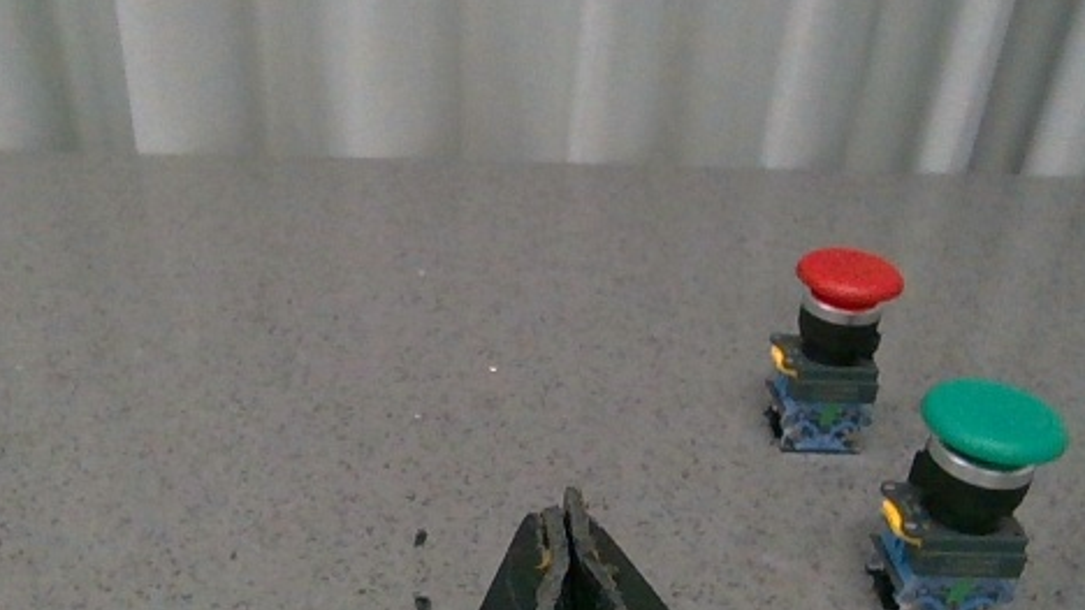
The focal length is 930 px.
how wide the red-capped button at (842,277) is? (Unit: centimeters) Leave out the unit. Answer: 3.6
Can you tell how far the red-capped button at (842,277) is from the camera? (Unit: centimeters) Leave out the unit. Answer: 34.2
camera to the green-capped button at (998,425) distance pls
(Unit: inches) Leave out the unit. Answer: 10.2
